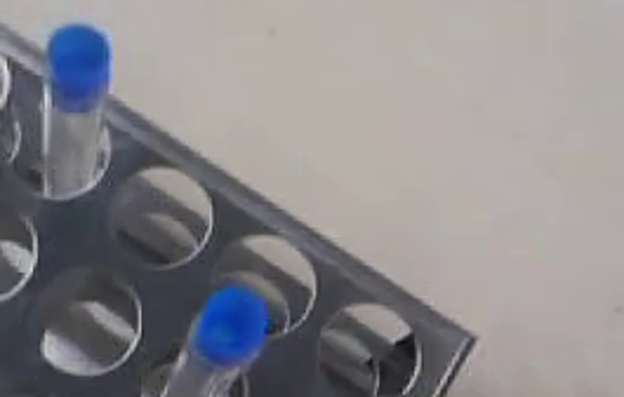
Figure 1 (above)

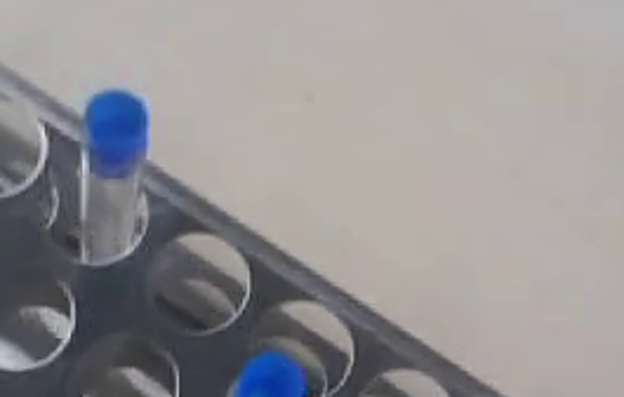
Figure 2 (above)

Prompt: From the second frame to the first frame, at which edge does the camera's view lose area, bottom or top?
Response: top

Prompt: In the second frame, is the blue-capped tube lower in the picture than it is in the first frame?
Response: yes

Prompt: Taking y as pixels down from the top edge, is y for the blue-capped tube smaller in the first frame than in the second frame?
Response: yes

